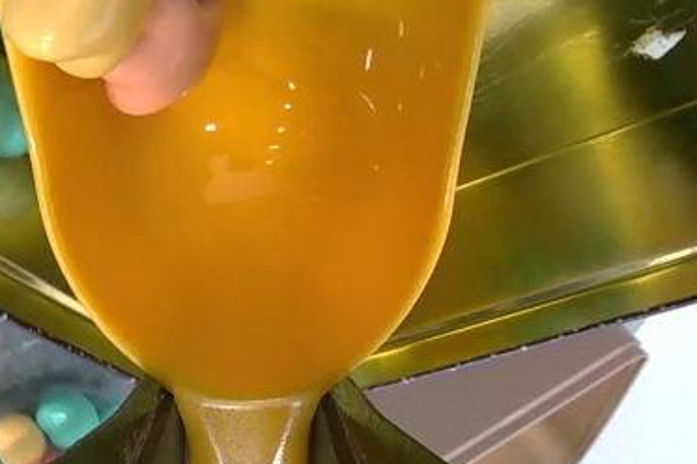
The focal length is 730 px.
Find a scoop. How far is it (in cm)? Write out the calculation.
Position in the image: (245, 247)
Opposite edges: (40, 194), (432, 266)
Span in pixels = sqrt((432 - 40)**2 + (266 - 194)**2) = 399 px
True span ~ 5.8 cm
Depth = focal length * true span / span in pixels = 730 * 5.8 / 399 = 10.6 cm
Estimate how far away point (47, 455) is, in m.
0.225
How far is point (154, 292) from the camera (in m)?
0.114
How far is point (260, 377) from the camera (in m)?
0.114
